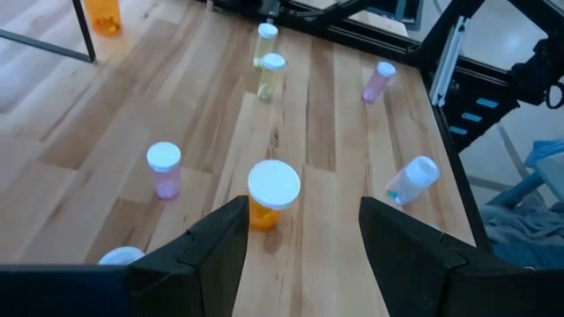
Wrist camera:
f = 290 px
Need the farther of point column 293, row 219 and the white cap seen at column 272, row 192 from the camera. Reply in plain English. Point column 293, row 219 is further away.
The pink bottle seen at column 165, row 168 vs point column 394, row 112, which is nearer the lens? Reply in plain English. The pink bottle seen at column 165, row 168.
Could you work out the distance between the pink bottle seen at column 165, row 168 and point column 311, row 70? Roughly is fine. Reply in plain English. I'd say 31 centimetres.
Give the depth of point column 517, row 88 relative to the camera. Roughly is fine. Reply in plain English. That's 57 centimetres.
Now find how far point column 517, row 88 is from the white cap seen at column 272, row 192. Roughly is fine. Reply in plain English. Somewhere around 62 centimetres.
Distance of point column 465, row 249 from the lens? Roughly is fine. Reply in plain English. The depth is 7 centimetres.
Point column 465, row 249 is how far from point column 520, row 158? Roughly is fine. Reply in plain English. About 233 centimetres.
